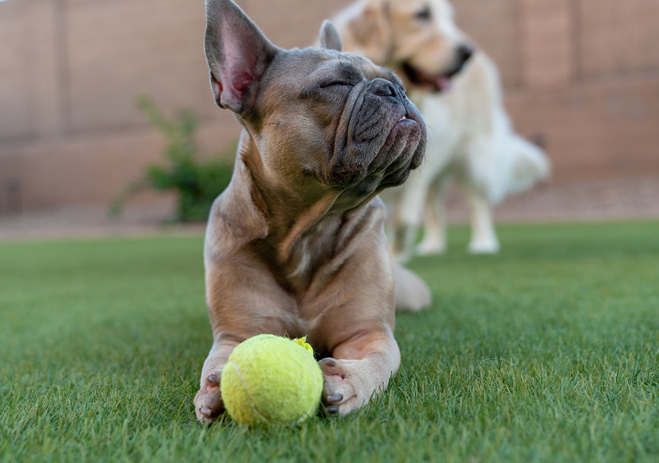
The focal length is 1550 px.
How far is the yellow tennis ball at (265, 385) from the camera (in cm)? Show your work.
Endpoints: (220, 379), (323, 379)
Actual size ≈ 8.0 cm
Size in the image = 323 - 220 = 103 px
Distance = focal length × actual size / size in the image = 1550 × 8.0 / 103 = 120.4 cm
